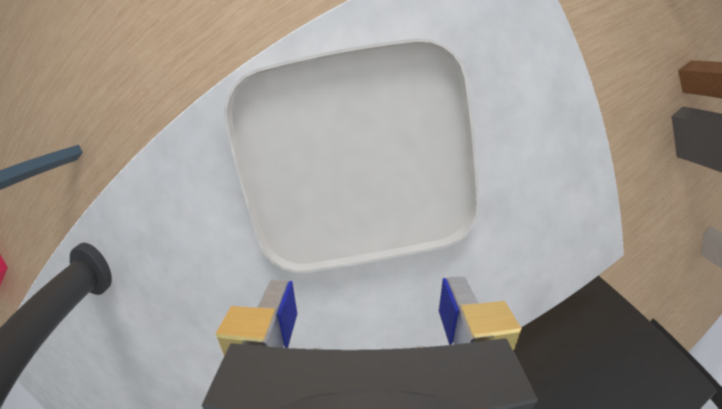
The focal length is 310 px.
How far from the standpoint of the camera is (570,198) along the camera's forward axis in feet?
1.22

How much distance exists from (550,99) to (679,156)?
2.08 meters

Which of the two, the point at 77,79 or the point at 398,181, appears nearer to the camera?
the point at 398,181

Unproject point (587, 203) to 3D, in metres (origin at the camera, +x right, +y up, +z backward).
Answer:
(0.333, 0.002, -0.376)

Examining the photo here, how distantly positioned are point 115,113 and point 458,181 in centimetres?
154.8

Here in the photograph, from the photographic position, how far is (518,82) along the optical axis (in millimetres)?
320

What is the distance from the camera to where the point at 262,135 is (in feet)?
1.07

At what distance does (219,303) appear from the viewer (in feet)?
1.32

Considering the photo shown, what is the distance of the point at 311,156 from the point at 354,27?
14.9 centimetres

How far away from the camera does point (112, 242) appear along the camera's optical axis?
36.5 cm

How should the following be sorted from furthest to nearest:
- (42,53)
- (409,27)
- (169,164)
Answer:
(42,53)
(169,164)
(409,27)

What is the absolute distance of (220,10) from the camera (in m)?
1.02

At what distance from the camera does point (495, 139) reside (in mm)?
342

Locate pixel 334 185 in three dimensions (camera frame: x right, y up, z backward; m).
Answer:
(-0.030, 0.021, -0.350)

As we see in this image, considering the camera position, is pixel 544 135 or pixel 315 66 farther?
pixel 544 135

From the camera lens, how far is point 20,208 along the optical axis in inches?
48.44

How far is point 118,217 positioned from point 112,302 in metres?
0.18
